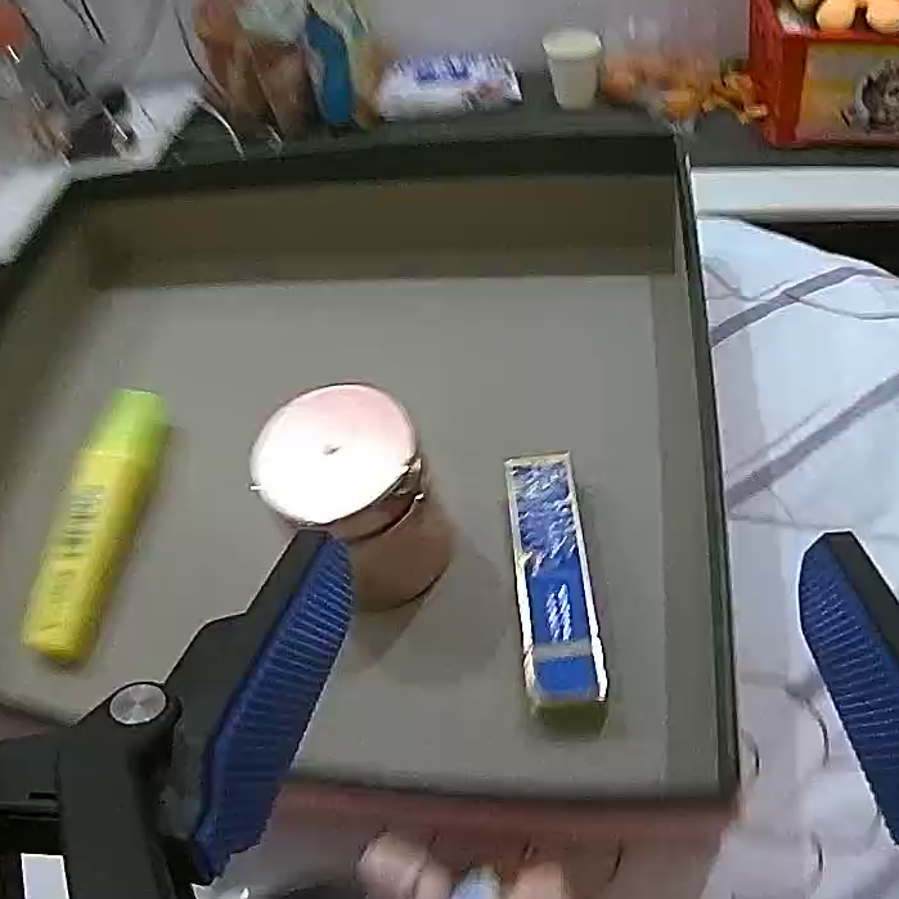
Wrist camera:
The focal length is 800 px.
Q1. If the arm on the image's right takes whichever of the two is further right, which does it take, the blue-and-gold stick @ column 556, row 588 or the pink jar @ column 353, row 493?
A1. the blue-and-gold stick

Q2. Numbering the items starting from the image's right edge, which gets number 1, the pink jar @ column 353, row 493 or the blue-and-gold stick @ column 556, row 588?
A2. the blue-and-gold stick

